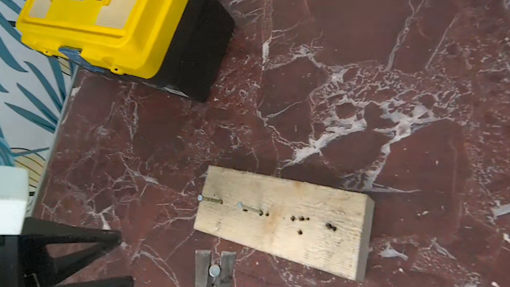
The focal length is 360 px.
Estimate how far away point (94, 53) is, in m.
0.515
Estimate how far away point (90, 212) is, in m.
0.640
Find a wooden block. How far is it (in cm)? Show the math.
Location: (310, 227)
Endpoints: (199, 202), (368, 239)
Apparent span = √((368 - 199)² + (239 - 202)²) = 173 px
Actual span ≈ 20.3 cm
Depth = focal length · actual span / apparent span = 360 · 20.3 / 173 = 42.2 cm
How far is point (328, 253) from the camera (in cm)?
37.0
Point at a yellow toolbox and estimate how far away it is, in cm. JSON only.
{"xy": [123, 11], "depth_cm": 47.1}
